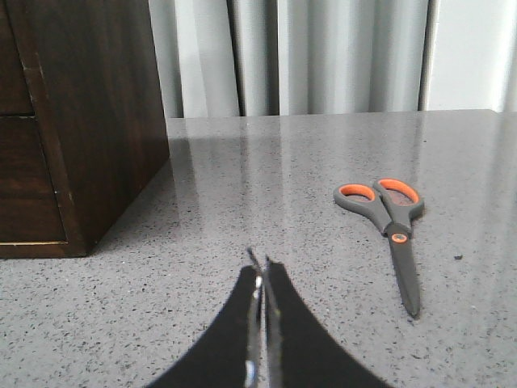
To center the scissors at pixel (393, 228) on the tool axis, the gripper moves 10.7 cm right and 7.3 cm down.
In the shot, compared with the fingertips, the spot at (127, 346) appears lower.
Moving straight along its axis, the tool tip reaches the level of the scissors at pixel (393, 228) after 18.6 cm.
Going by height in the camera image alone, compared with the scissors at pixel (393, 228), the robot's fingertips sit lower.
